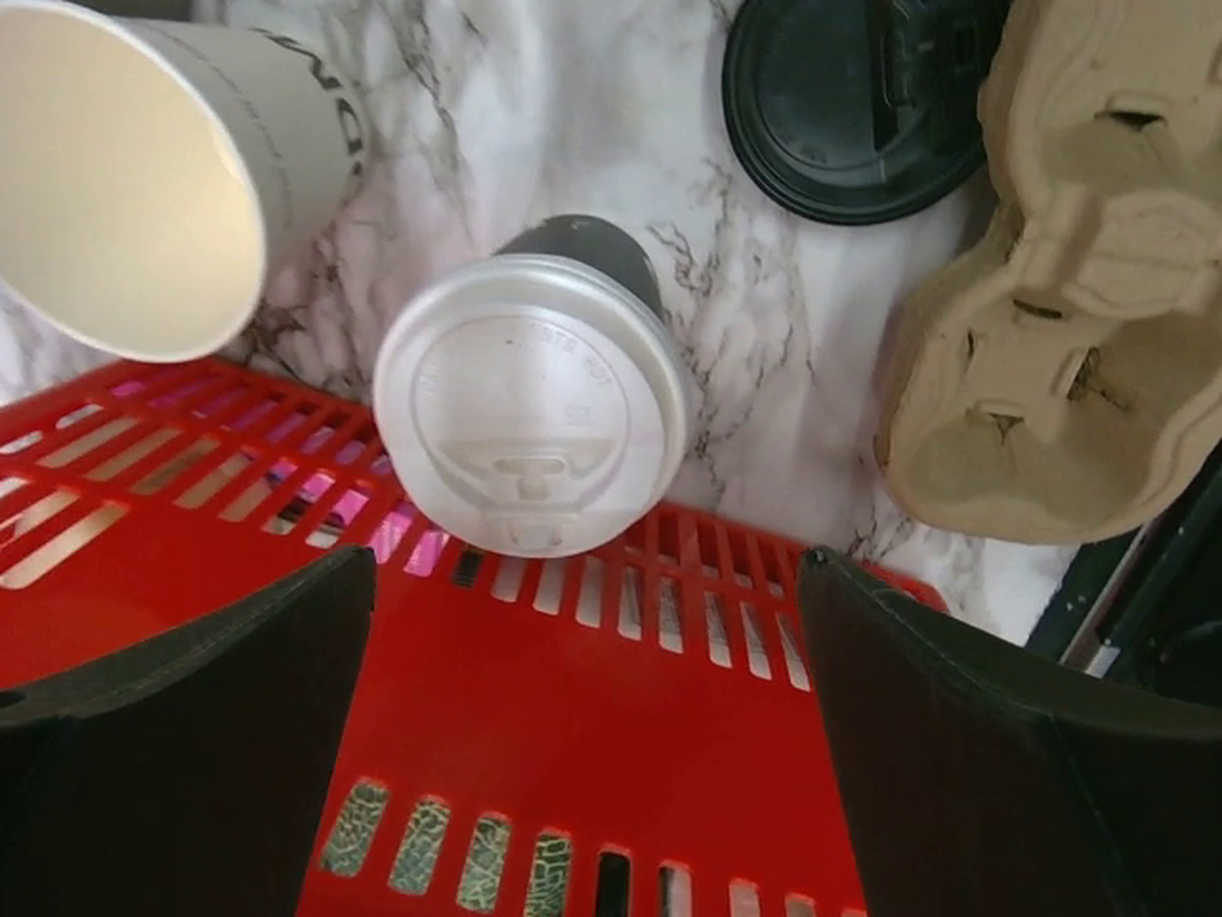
What gripper opening do I need for the white lid? Roughly is fine.
Answer: ~9 cm
